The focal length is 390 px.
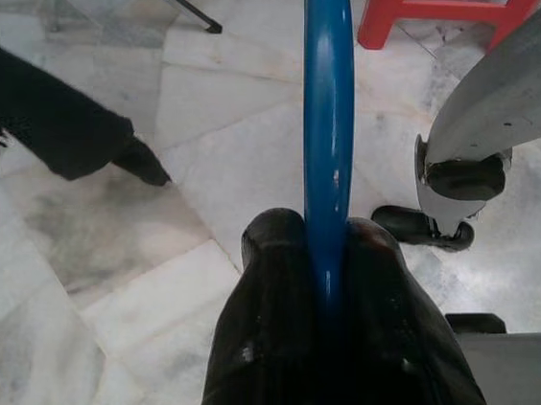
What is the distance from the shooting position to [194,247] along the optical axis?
0.81 metres

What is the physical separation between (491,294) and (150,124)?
2.599ft

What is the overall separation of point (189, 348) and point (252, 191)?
33.5 centimetres

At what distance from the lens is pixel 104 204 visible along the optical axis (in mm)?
863

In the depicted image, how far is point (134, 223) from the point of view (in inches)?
33.20

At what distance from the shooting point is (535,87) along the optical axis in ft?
0.90

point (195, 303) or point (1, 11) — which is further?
point (1, 11)

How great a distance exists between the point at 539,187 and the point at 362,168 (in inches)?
13.76

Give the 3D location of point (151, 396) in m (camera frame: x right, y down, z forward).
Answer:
(-0.225, 0.369, 0.753)

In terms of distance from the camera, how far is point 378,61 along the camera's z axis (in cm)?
87.7

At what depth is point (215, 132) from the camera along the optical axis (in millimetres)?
876

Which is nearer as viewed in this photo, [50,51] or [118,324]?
[118,324]

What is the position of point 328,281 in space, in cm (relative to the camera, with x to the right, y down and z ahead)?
(1.1, 1.5, 7.5)

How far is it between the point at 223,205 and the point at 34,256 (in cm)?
42.6

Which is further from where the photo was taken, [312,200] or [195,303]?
[195,303]

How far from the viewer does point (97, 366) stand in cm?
78.0

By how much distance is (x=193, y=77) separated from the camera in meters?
0.92

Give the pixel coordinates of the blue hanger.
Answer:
[328,107]
